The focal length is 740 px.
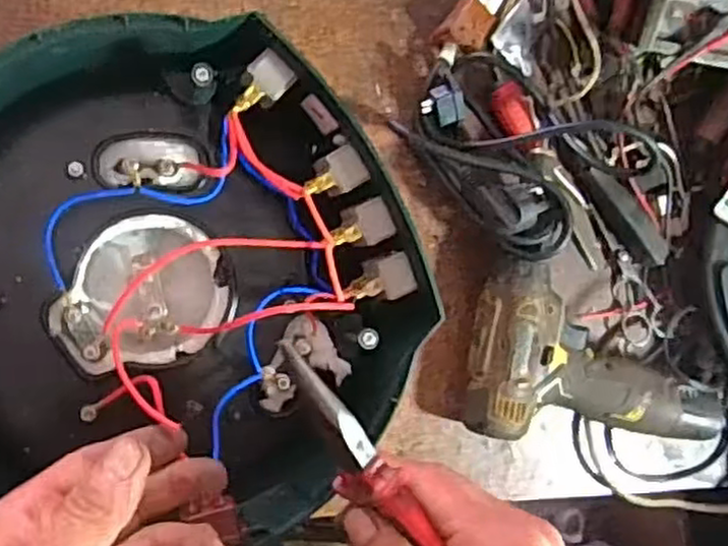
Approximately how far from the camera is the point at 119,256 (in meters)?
0.38

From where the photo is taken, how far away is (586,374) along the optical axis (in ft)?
1.90

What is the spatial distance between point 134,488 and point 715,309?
0.47 m

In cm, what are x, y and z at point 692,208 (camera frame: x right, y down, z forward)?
(25.0, -5.1, 61.5)

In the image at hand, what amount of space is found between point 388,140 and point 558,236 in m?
0.14

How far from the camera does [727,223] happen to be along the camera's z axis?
23.29 inches

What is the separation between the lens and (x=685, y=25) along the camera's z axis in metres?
0.59

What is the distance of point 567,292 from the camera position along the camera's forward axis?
0.62m

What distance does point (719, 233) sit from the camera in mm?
594

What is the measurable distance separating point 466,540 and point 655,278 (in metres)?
0.40

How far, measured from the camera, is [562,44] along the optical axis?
1.998 feet

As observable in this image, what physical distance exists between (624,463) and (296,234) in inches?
15.15

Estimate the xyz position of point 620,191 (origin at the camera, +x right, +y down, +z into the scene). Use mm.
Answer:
(195, -64, 610)

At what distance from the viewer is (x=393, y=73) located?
0.57 meters

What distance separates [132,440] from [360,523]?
10.1cm

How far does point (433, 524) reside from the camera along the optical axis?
304 millimetres

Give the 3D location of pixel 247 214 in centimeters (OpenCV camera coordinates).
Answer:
(-6.3, -3.1, 38.2)
